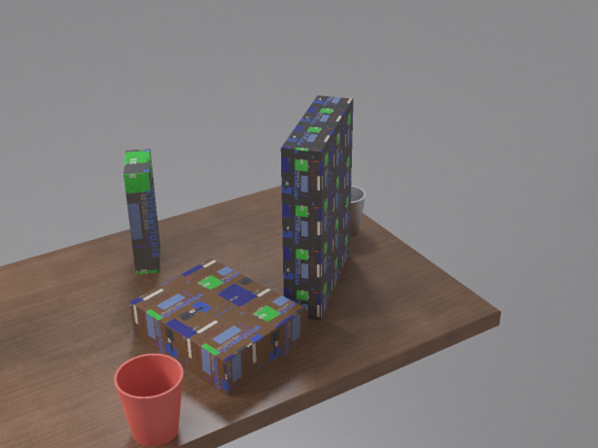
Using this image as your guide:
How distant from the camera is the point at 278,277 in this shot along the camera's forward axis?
54.99 inches

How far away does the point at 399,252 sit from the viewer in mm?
1461

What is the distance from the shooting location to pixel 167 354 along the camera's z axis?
1218mm

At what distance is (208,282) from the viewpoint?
1.278 meters

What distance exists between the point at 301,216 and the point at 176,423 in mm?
335

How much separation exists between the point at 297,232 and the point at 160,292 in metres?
0.221

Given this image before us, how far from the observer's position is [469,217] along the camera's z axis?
288.5cm

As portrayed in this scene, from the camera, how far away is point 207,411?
3.687 feet

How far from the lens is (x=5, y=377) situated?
3.891 feet

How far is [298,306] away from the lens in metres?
1.223

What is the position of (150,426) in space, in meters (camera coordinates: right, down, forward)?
(-0.182, 0.247, 1.045)

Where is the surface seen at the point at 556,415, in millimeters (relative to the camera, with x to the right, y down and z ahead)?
(620, 461, 2052)

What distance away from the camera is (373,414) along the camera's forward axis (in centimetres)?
206.0

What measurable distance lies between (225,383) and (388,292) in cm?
33.9

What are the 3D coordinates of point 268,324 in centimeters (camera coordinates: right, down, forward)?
(-4.2, 13.9, 118.7)

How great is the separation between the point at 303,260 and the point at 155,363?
27.7 cm
